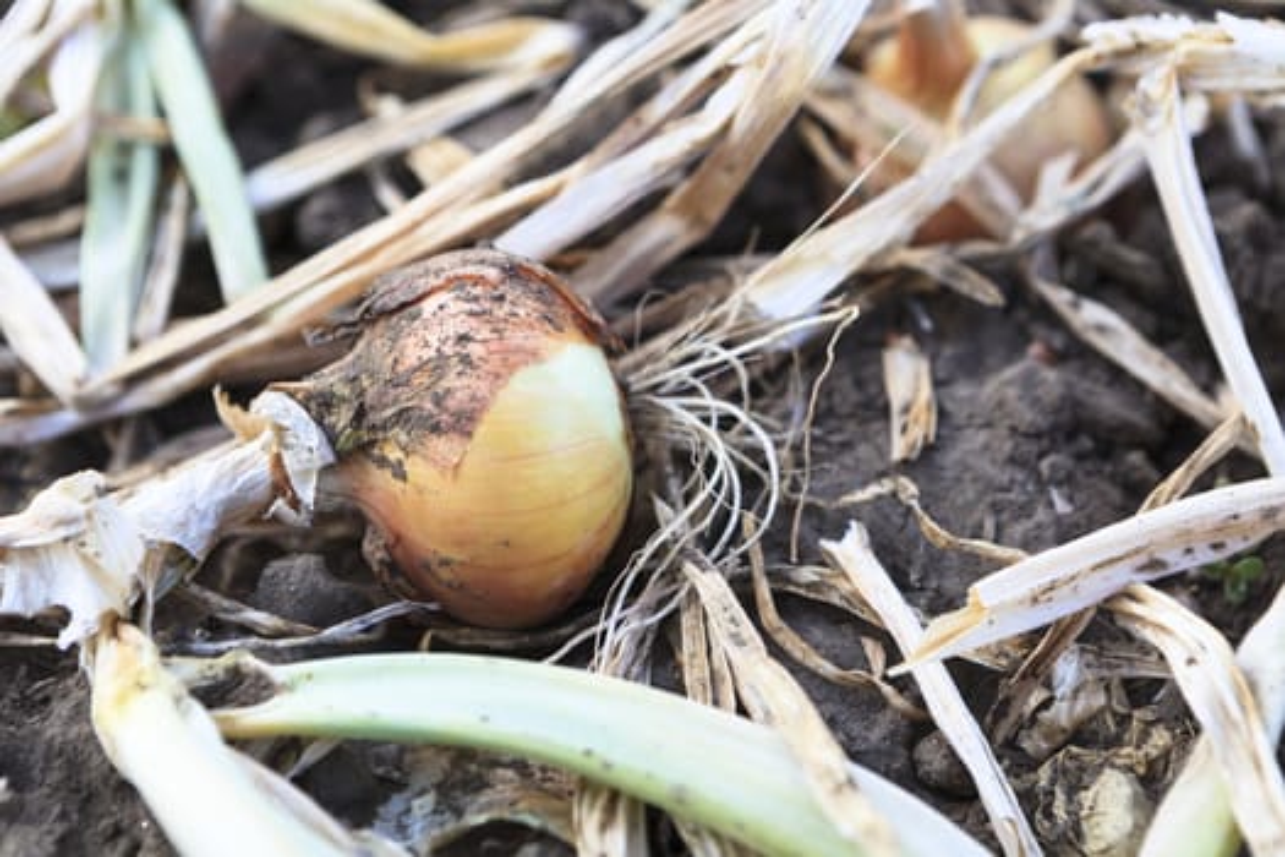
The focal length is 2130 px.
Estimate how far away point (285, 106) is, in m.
0.539
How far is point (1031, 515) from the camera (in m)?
0.431
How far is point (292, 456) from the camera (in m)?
0.393
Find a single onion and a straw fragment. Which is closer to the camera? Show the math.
Single onion: at (480, 437), depth ~ 38.4 cm
Straw fragment: at (909, 397), depth ~ 45.3 cm
Depths: 38.4 < 45.3
Closer to the camera: single onion
